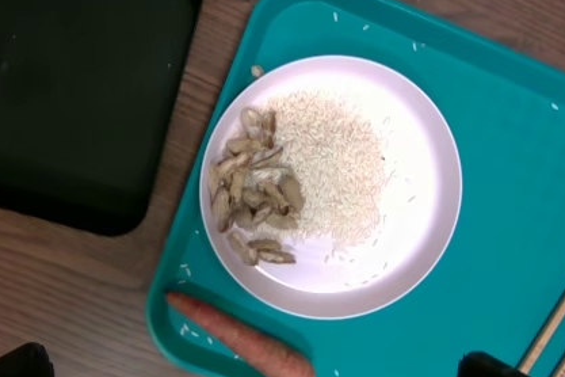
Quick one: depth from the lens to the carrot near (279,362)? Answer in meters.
0.320 meters
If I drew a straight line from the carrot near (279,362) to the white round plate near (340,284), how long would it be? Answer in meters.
0.074 meters
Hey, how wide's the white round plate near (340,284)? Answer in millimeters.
186 millimeters
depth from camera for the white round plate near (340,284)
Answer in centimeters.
33.7 centimeters
